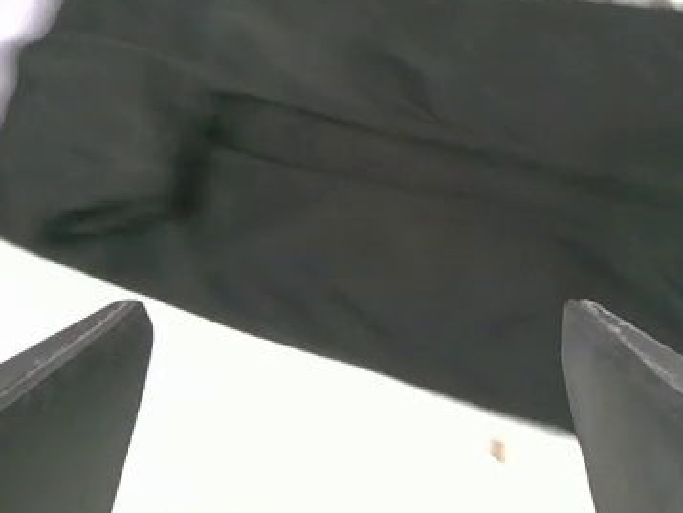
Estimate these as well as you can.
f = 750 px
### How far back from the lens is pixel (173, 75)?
49.0 cm

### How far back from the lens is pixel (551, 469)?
34.8 cm

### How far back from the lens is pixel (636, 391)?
10.5 cm

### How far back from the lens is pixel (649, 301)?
34.3 cm

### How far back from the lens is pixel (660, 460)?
9.7 cm

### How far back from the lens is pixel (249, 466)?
41.1 cm

